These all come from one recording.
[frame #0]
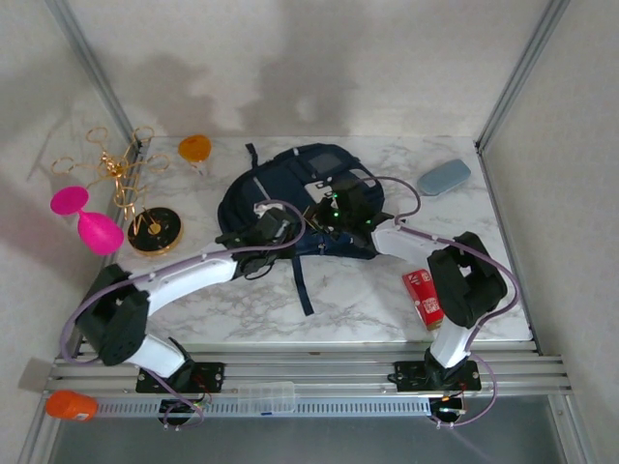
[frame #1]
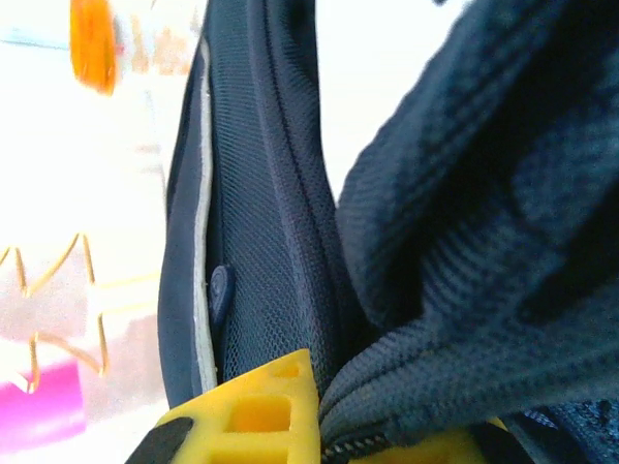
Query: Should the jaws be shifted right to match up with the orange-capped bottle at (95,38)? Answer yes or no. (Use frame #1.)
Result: No
